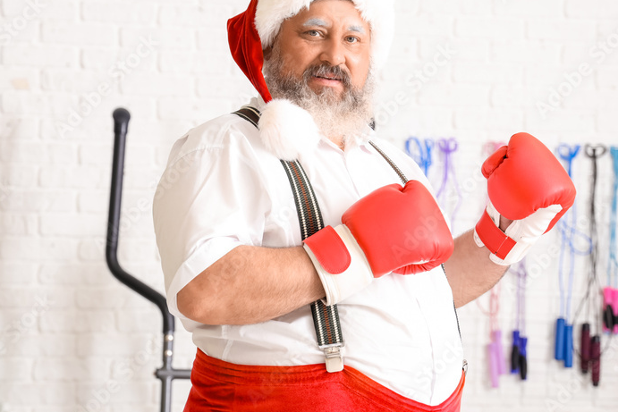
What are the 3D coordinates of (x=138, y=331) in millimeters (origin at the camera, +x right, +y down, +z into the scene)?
(-581, 428, 2407)

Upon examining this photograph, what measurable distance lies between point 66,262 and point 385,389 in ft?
5.15

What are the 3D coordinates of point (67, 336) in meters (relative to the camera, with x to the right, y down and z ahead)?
(-0.82, 0.44, 2.40)

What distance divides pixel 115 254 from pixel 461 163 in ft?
3.95

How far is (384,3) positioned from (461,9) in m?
1.12

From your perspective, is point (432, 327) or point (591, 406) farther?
point (591, 406)

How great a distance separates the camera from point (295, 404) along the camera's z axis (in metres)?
1.12

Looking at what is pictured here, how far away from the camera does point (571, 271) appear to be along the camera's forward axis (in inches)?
96.9

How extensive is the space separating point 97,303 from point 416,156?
1202 mm

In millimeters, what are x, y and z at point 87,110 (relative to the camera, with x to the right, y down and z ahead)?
(-749, -322, 2431)

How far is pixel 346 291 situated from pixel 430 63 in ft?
5.10

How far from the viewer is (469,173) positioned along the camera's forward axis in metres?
2.47

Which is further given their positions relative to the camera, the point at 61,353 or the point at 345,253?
the point at 61,353

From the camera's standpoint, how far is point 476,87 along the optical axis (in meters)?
2.49

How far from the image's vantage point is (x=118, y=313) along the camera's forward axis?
7.90 feet

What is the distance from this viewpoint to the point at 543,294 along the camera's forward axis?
8.10 ft

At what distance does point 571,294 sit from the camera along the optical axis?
2.46 meters

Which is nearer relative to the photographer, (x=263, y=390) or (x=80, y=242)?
(x=263, y=390)

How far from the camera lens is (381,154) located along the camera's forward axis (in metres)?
1.47

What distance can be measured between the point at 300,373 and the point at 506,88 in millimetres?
1681

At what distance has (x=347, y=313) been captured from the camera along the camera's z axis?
1.20m
